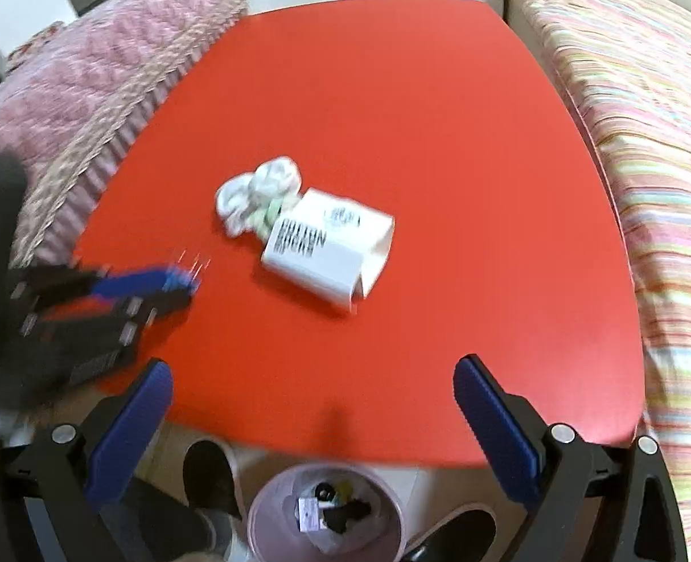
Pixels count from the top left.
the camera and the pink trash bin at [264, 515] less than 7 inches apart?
No
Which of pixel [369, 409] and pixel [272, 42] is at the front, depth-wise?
Pixel [369, 409]
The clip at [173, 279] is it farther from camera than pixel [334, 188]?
No
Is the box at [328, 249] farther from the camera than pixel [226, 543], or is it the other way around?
Pixel [226, 543]
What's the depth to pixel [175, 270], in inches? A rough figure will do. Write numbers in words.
Nine inches
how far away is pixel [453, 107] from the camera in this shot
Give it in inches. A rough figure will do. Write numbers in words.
Thirteen inches
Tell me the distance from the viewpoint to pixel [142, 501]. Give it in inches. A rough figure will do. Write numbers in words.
Twelve inches
